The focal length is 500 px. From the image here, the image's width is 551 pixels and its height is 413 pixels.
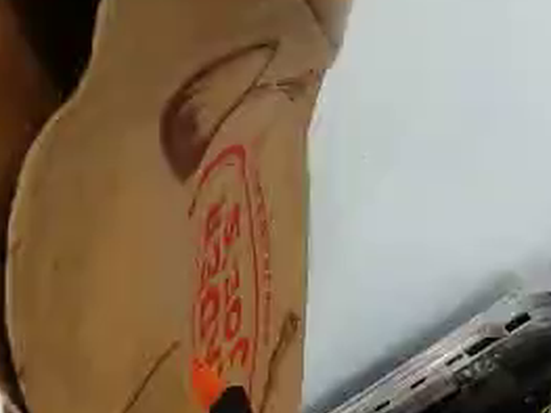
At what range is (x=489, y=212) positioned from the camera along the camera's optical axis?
0.699m

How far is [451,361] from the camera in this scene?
629 millimetres

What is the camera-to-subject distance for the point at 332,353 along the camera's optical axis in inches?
27.53

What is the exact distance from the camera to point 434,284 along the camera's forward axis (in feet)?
2.304

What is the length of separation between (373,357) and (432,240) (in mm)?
175

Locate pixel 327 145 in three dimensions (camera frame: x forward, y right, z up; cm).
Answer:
(66.0, 5.9, 7.1)

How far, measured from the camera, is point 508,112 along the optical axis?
26.94 inches

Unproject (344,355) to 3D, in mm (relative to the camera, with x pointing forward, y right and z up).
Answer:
(702, 94, -207)

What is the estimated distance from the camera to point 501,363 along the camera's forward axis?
0.606 metres

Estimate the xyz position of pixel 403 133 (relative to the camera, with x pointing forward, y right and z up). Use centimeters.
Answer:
(67.1, 14.8, 8.4)

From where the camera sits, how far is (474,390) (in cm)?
60.4

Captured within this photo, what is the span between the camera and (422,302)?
70.4cm

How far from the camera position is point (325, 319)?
0.689 metres
